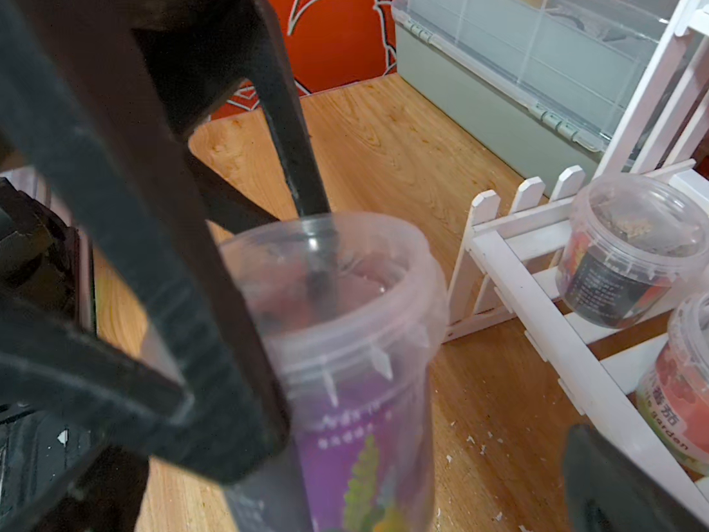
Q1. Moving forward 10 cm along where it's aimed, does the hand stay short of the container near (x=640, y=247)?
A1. Yes

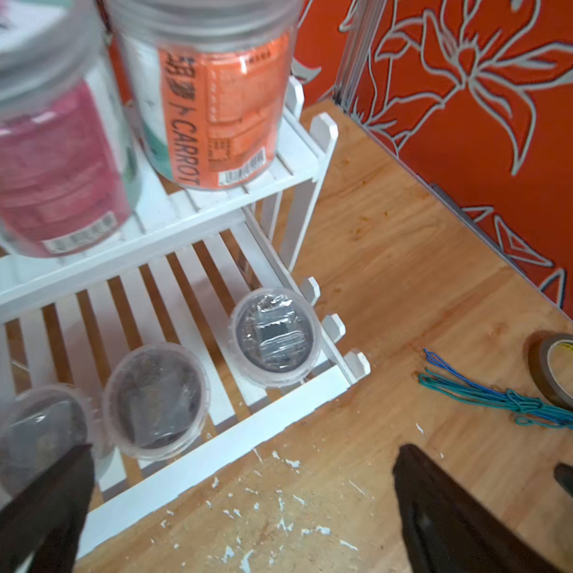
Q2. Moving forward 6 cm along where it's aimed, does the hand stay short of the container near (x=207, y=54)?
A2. Yes

